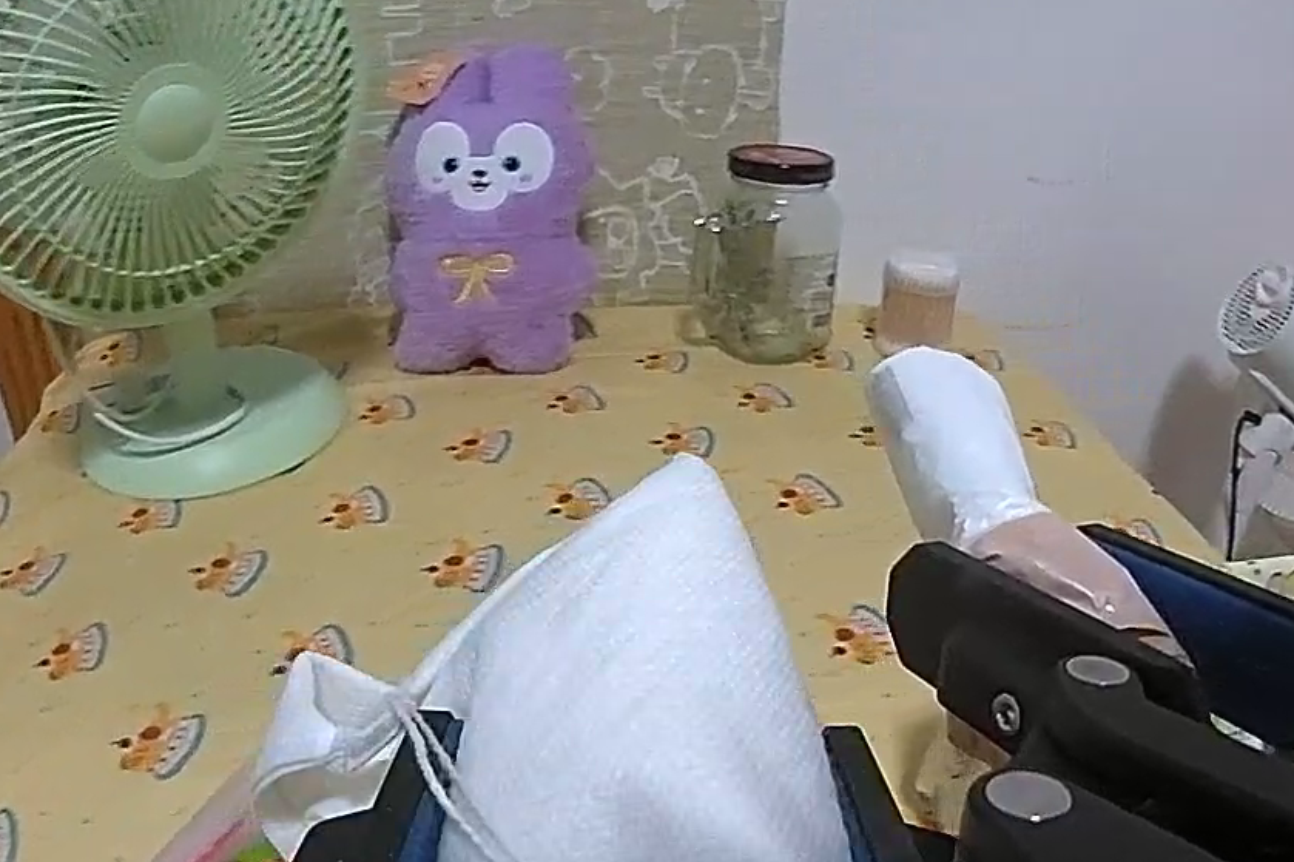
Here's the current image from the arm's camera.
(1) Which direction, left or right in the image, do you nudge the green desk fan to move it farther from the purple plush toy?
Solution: left
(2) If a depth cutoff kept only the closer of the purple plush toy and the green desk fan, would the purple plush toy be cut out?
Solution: yes
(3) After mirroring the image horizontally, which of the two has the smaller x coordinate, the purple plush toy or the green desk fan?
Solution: the purple plush toy
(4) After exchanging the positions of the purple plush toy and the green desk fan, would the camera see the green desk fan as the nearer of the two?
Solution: no
